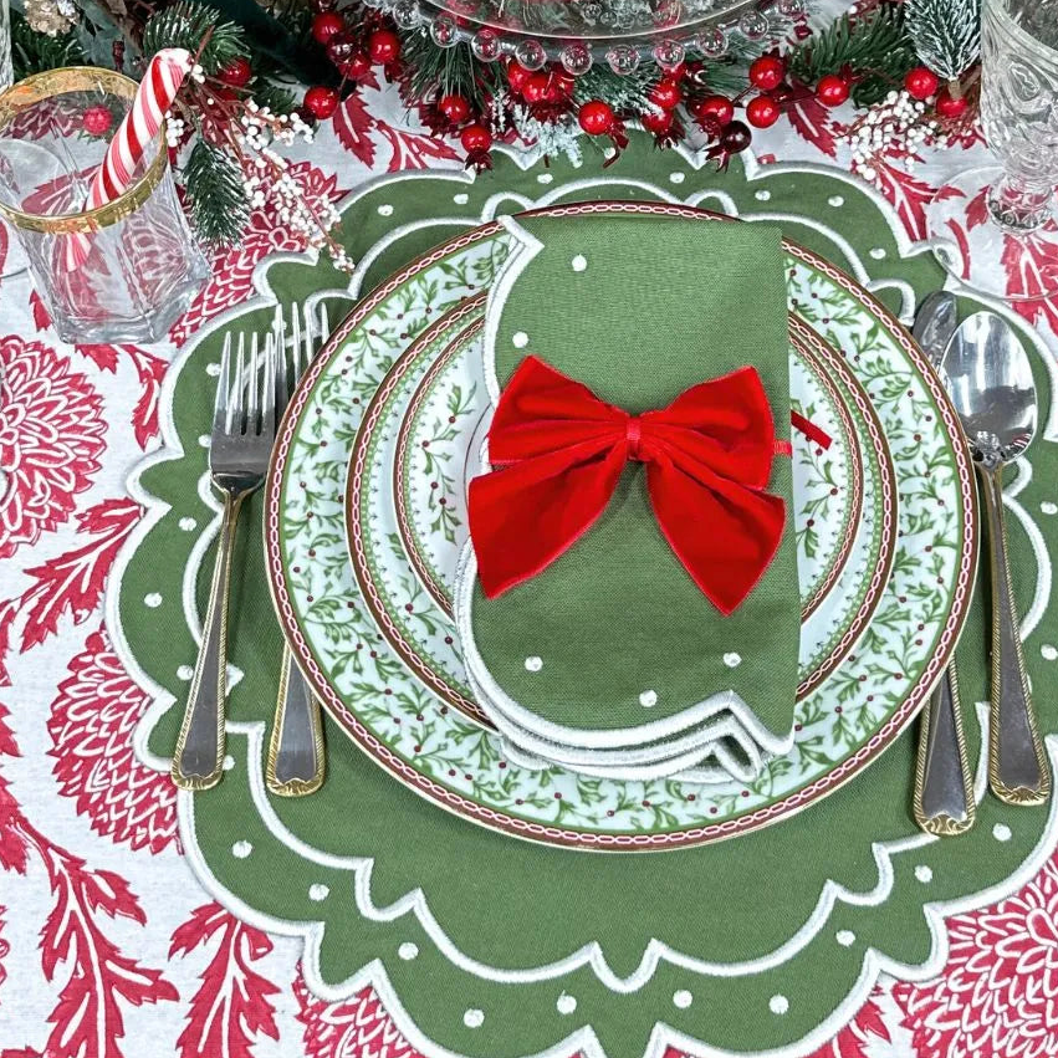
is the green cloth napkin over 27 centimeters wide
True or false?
false

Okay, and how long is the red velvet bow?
12.3 centimeters

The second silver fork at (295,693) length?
18.3 centimeters

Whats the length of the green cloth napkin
18.2 centimeters

